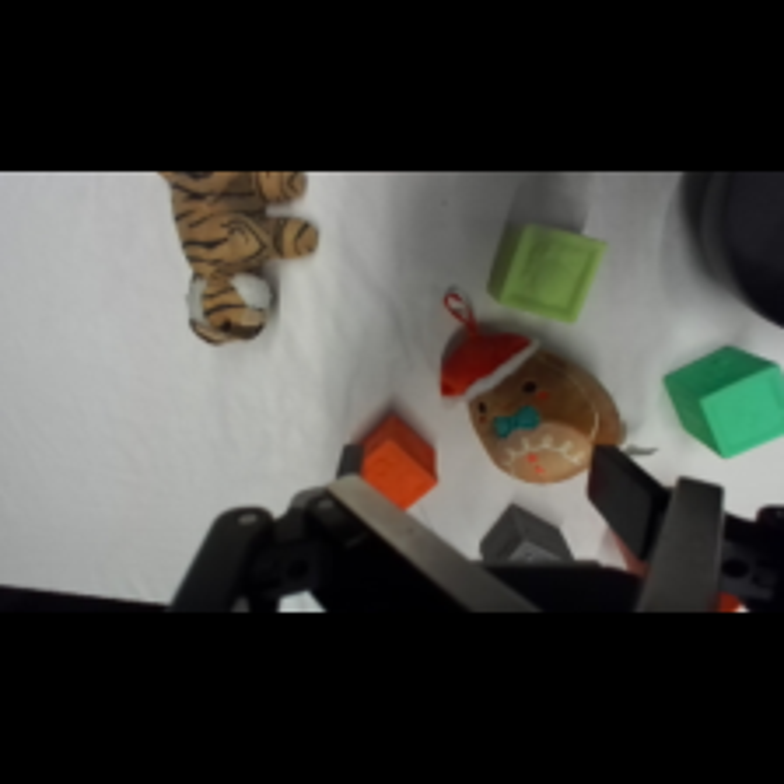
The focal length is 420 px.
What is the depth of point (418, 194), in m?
0.32
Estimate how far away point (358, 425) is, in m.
0.38
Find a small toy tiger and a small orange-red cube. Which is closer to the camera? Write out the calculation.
Small toy tiger: pixel (225, 236), depth ≈ 26.7 cm
Small orange-red cube: pixel (397, 463), depth ≈ 33.8 cm
Comparison: 26.7 < 33.8
Closer: small toy tiger
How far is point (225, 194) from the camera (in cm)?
27.7
